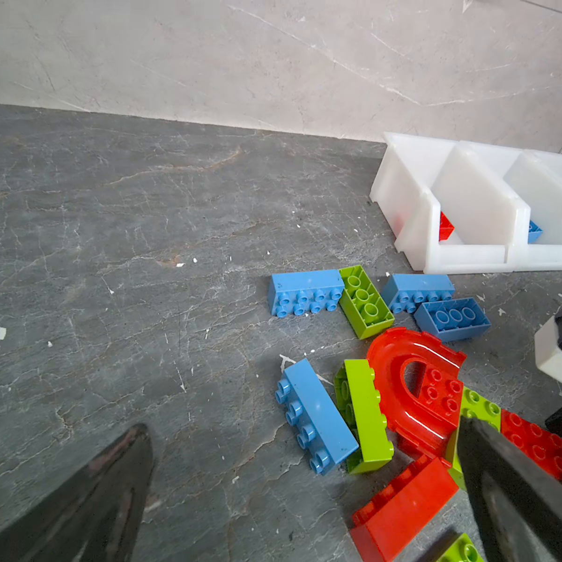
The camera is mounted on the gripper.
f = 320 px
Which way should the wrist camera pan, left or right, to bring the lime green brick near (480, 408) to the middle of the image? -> right
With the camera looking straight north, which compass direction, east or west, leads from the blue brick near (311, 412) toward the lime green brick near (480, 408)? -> east
